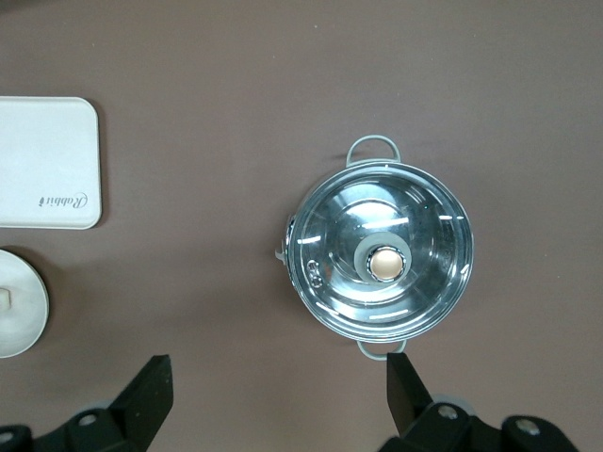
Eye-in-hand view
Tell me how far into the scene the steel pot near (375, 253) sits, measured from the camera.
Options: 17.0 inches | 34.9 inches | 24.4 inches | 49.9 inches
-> 17.0 inches
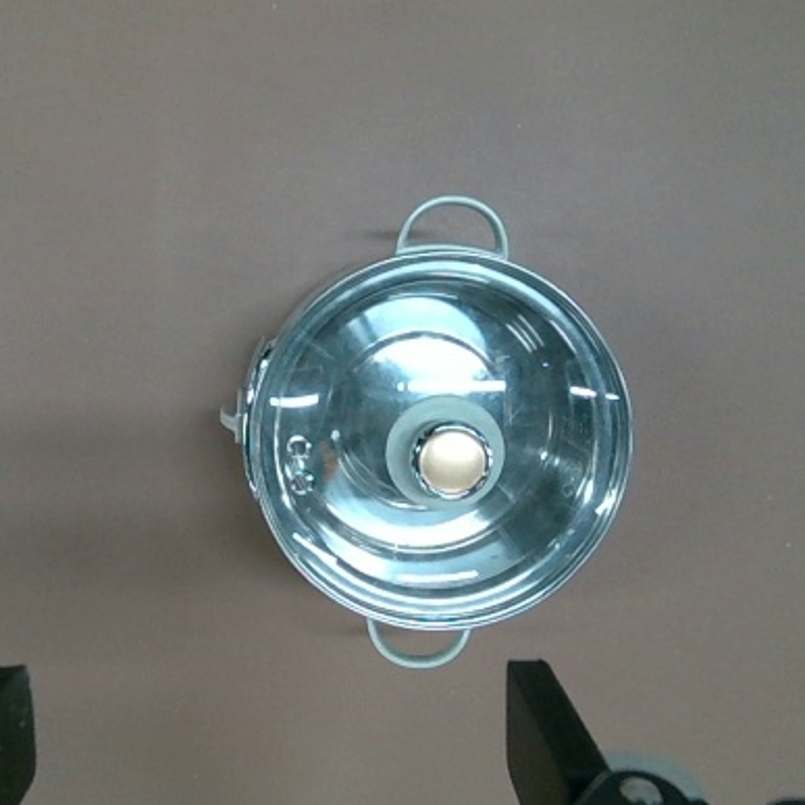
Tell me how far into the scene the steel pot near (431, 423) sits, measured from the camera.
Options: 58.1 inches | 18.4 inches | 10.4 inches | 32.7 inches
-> 18.4 inches
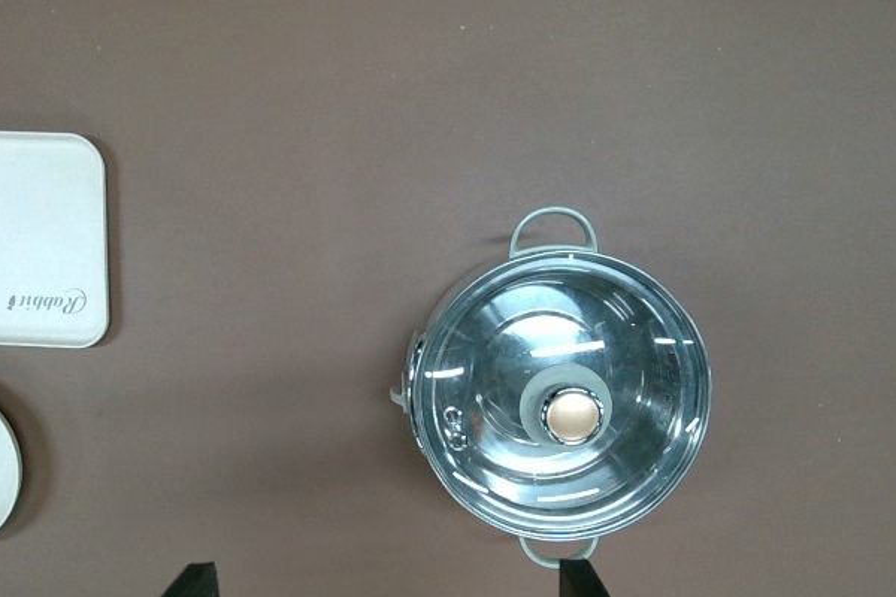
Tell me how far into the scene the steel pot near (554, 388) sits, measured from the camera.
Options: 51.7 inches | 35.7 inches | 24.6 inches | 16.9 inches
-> 16.9 inches
